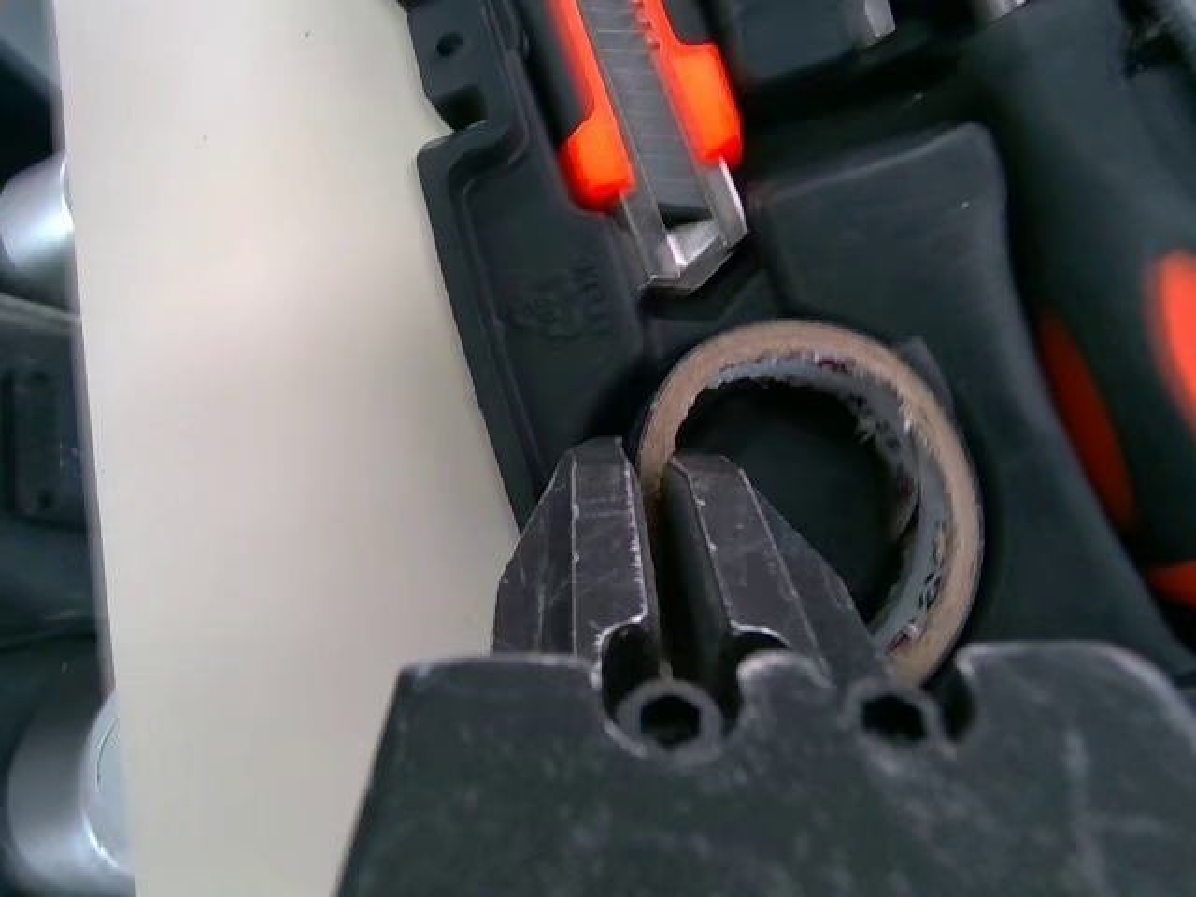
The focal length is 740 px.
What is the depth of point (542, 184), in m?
0.112
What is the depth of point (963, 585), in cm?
9.1
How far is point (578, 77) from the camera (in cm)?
12.0
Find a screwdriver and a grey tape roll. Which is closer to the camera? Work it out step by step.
Screwdriver: pixel (632, 75), depth ≈ 12.2 cm
Grey tape roll: pixel (916, 626), depth ≈ 9.0 cm
Depths: 9.0 < 12.2
Closer: grey tape roll
